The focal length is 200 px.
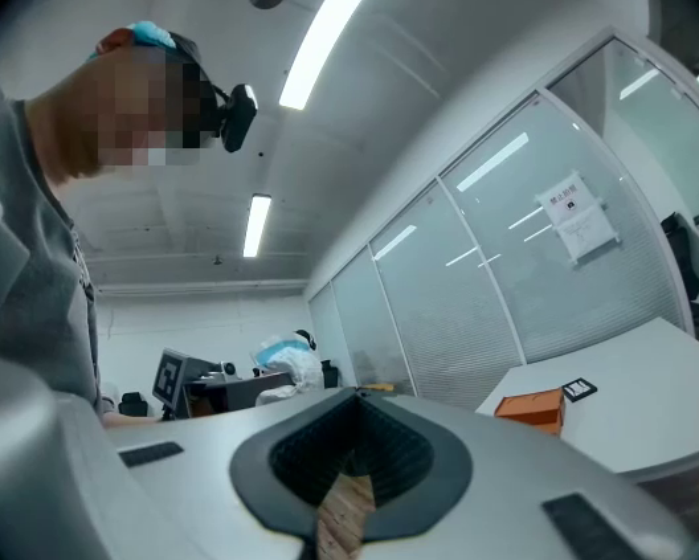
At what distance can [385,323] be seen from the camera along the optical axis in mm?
2202

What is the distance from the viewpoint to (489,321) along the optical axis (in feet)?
4.155

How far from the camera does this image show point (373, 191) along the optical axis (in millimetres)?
2305

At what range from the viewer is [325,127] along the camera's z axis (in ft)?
7.121

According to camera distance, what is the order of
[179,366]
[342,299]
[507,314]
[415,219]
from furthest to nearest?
[342,299] → [415,219] → [507,314] → [179,366]

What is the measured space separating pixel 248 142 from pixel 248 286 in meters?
2.335

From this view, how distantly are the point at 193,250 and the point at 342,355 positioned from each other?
3438 mm

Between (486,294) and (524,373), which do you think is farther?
(486,294)

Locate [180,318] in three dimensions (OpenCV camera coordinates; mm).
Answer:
(-3172, 691, 3089)

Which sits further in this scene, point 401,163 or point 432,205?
point 401,163

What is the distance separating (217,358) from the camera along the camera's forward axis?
3.057 m

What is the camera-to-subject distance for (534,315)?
0.999 m

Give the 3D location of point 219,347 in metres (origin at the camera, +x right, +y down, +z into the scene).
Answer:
(-2.368, 1.202, 3.156)

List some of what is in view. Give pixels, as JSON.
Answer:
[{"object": "orange box", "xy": [530, 407]}]

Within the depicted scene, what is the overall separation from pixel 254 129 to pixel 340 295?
2521 mm

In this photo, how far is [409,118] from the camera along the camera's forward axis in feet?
5.797

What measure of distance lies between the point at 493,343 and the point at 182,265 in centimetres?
482.9

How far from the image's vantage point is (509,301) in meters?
1.148
